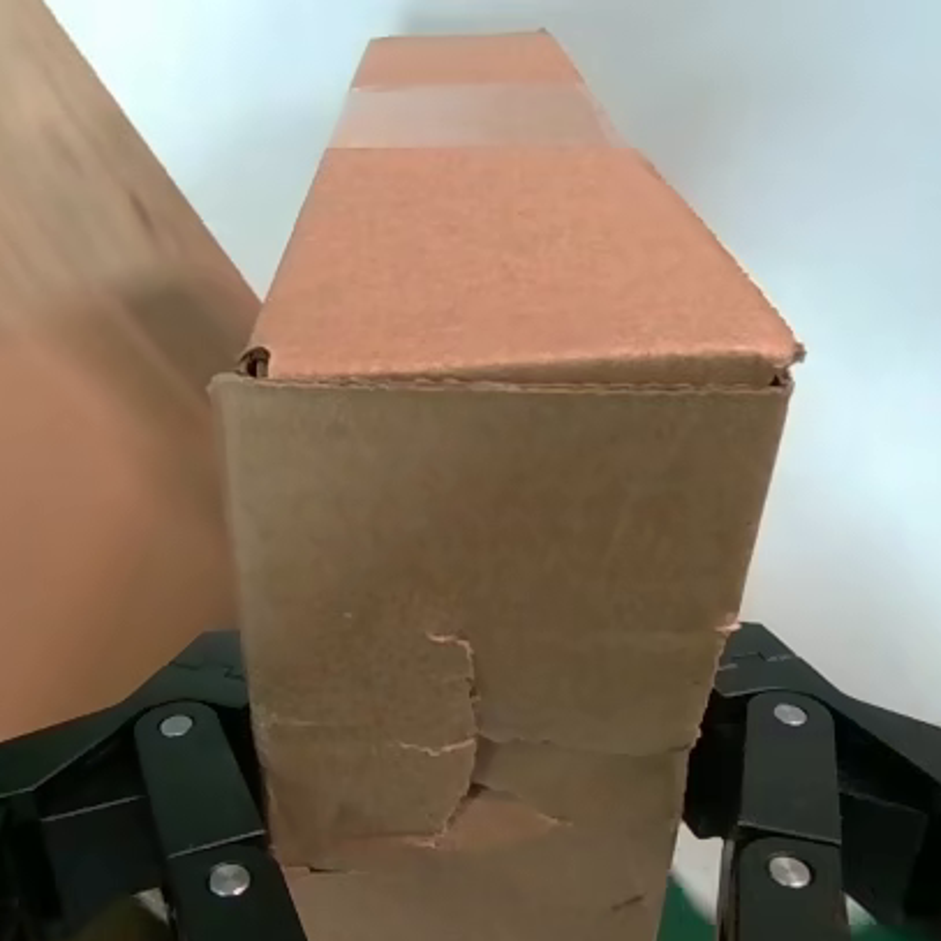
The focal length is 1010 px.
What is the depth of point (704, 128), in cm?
34.4
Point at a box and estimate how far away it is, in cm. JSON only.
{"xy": [505, 394], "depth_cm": 9.4}
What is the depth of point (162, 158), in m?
0.383
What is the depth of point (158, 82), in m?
0.373
